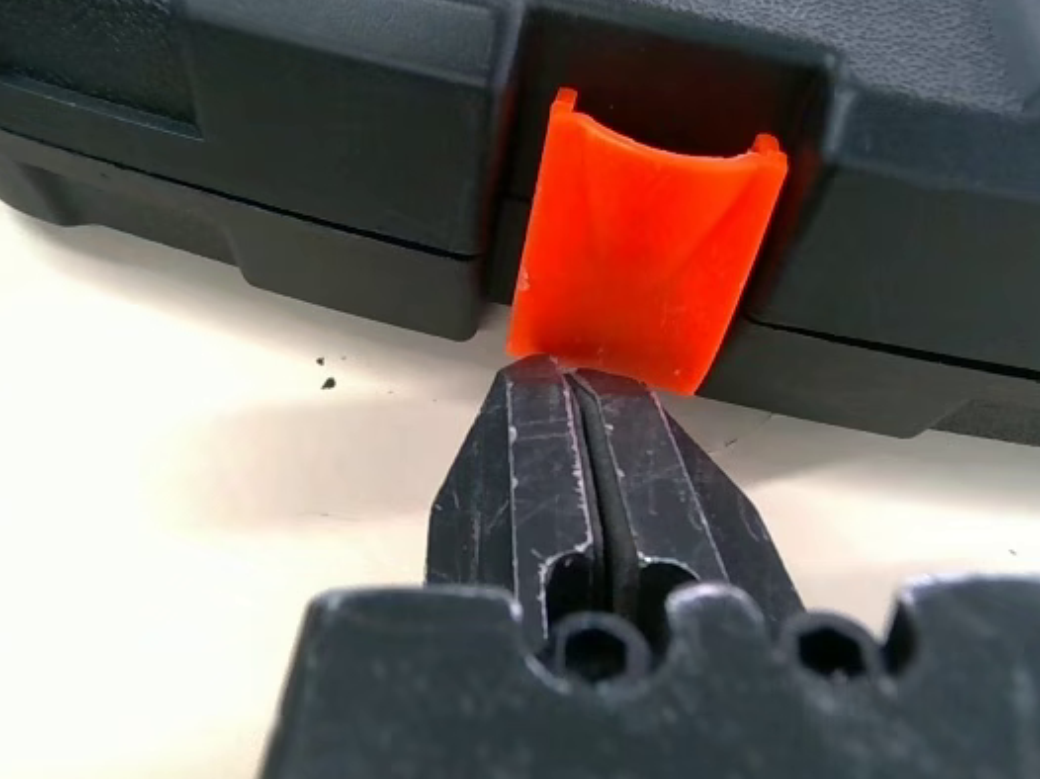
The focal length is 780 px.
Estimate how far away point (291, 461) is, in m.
0.114
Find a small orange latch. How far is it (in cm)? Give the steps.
Pixel: (647, 250)
Endpoints: (529, 219), (752, 270)
Span in pixels = √((752 − 529)² + (270 − 219)²) = 229 px
Actual span ≈ 2.7 cm
Distance from the camera = focal length × actual span / span in pixels = 780 × 2.7 / 229 = 9.2 cm
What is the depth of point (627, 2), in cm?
8.2
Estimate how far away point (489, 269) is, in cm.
10.9
